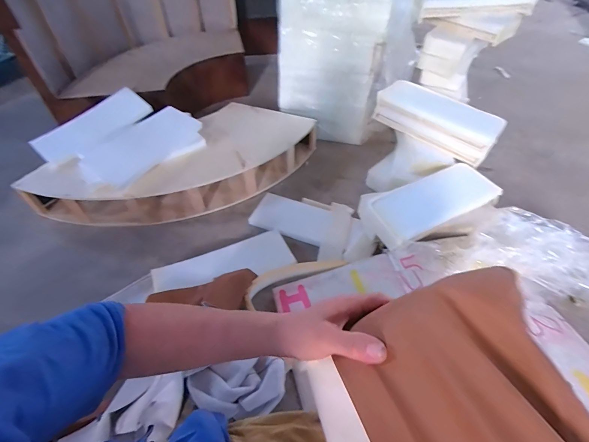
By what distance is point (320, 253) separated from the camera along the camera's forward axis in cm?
101.5

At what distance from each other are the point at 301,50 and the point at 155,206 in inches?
33.74

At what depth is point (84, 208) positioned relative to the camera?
114.4cm

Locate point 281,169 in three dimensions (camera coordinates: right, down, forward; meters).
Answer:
(-0.057, -0.219, 1.279)

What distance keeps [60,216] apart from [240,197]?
683mm

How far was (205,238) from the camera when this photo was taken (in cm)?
108.2

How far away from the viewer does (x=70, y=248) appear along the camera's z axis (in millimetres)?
1150

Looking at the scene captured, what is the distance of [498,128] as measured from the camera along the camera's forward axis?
1.040 metres

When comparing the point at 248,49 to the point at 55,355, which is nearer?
the point at 55,355

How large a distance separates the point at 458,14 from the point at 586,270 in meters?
1.026

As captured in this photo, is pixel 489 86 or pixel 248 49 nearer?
pixel 489 86

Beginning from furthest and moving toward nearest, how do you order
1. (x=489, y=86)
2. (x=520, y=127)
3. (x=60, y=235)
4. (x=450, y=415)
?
(x=489, y=86), (x=520, y=127), (x=60, y=235), (x=450, y=415)

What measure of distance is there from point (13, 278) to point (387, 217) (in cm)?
144.2

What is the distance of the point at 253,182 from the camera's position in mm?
1207

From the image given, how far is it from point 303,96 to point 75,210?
103.3 cm

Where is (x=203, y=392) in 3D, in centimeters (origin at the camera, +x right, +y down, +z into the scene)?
(-21.7, 40.9, 71.2)

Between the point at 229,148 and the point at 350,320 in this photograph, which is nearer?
the point at 350,320

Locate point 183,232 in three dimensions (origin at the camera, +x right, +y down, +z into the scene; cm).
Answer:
(-41.0, 4.2, 110.0)

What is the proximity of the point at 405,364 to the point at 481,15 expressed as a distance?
1459 millimetres

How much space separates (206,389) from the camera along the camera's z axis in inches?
28.11

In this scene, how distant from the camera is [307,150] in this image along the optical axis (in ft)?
4.620

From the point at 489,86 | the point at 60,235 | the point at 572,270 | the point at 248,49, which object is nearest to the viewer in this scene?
the point at 572,270

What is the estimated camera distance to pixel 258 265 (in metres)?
1.084
